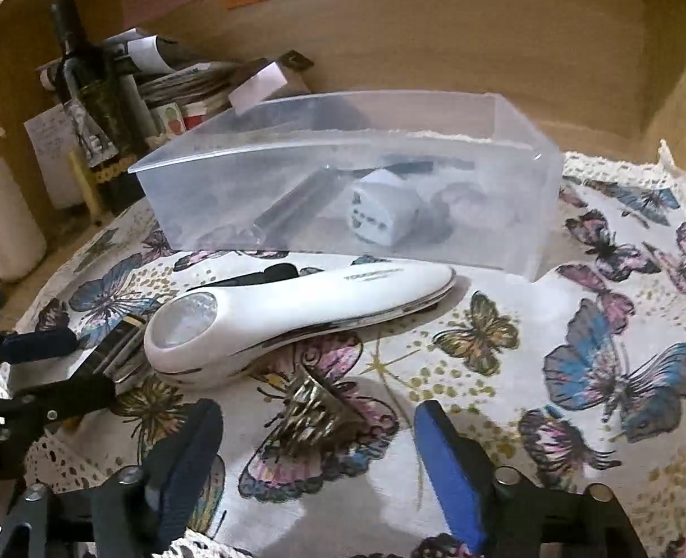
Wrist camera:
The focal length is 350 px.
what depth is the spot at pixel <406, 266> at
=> 16.5 cm
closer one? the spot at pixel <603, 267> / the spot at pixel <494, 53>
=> the spot at pixel <603, 267>
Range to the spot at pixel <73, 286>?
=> 21.5 cm
